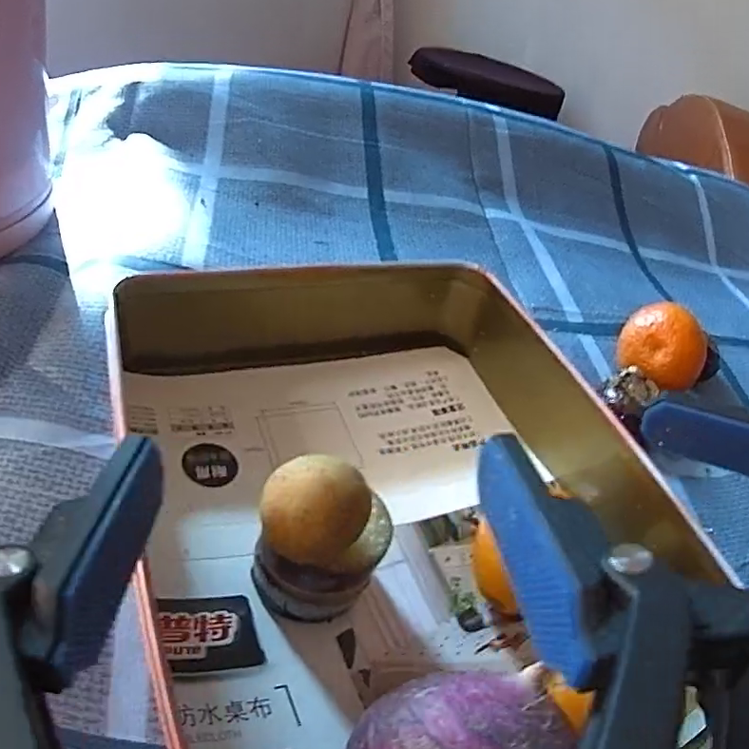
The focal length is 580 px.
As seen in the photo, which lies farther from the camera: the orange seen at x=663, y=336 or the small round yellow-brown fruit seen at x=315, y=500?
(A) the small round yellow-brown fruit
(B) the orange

B

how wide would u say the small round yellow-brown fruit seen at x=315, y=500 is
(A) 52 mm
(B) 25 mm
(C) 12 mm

B

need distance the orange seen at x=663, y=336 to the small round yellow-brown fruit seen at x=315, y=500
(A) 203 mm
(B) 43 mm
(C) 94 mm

A

